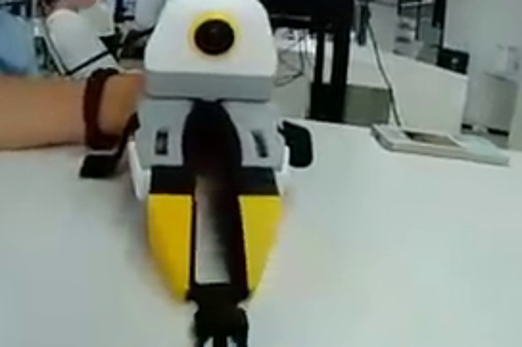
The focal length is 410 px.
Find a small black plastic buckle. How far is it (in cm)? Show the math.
Pixel: (219, 324)
Opposite edges: (194, 338), (246, 338)
Size in the image = 246 − 194 = 52 px
Real size ≈ 1.8 cm
Distance from the camera = focal length × real size / size in the image = 410 × 1.8 / 52 = 14.2 cm
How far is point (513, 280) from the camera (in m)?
0.176
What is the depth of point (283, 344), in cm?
14.1
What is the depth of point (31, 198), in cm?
24.3
